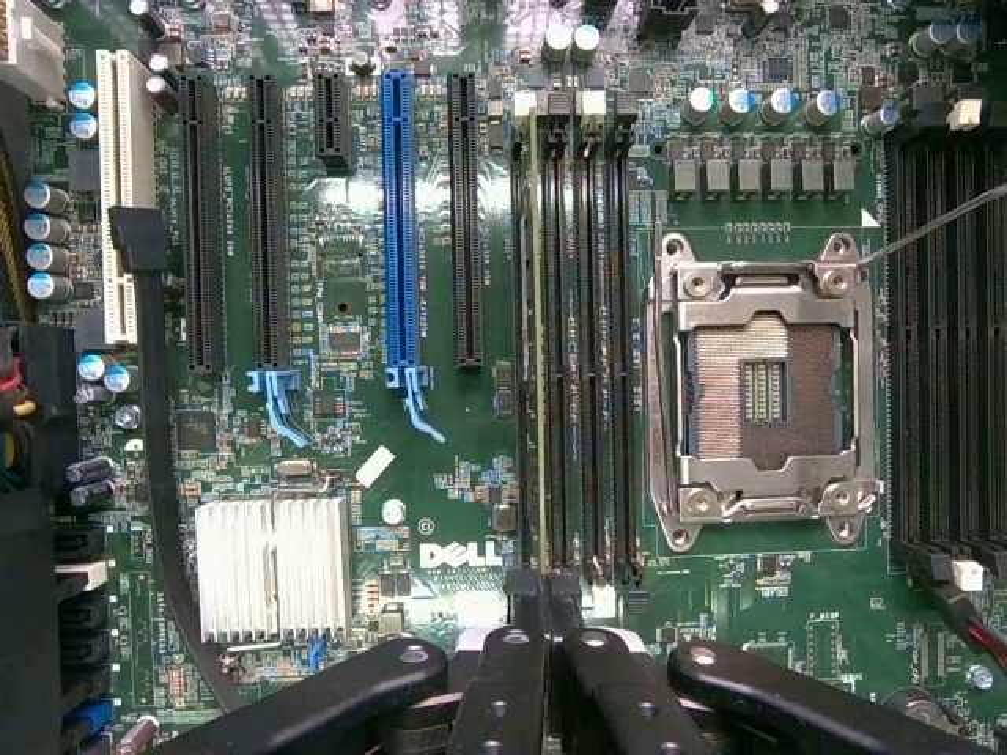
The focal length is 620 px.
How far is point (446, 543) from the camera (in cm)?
20.0
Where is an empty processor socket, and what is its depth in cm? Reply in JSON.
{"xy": [763, 386], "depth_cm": 20.2}
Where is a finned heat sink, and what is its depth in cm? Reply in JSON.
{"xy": [269, 568], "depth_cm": 18.8}
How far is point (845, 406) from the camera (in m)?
0.20
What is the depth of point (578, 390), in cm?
19.9
